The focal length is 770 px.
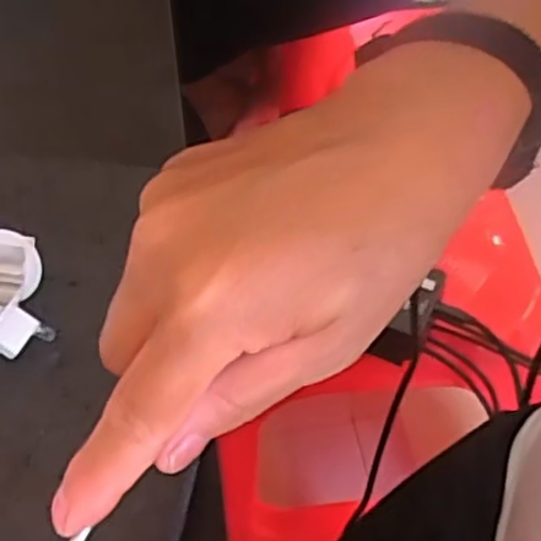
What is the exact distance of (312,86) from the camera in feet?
3.809

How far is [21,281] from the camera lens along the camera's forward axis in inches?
13.25

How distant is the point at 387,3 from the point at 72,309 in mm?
734

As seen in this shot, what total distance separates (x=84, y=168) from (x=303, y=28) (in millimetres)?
629

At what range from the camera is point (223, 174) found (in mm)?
214

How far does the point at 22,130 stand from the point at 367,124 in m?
0.255

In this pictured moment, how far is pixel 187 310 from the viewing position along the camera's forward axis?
7.54 inches

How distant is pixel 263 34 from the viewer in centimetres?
93.2

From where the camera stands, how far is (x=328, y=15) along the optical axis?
0.930 m

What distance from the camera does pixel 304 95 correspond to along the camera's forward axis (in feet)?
3.880

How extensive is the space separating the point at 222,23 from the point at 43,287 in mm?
632

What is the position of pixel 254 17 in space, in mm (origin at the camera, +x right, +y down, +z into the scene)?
(-20, -308, 898)

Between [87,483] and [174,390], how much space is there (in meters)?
0.041

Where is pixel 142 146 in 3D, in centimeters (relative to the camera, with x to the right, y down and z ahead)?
(-7.0, -6.8, 40.7)

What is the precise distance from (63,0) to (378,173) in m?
0.373

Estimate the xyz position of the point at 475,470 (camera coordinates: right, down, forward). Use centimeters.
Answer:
(12.2, 11.8, 48.4)

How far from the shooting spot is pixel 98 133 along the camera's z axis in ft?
1.351

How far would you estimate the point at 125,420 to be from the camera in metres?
0.209
